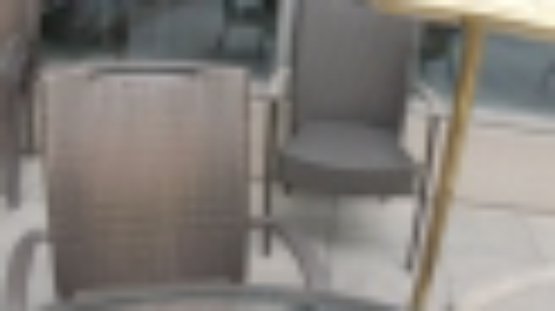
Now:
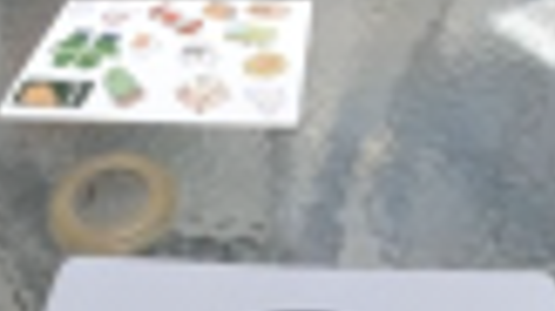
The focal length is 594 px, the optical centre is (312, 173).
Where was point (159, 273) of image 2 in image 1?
out of view
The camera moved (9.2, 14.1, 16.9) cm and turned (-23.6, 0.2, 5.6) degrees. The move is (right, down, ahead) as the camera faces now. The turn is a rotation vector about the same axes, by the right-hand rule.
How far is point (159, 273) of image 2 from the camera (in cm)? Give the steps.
In image 1: out of view, so can't triangulate
Depth ≈ 29.5 cm
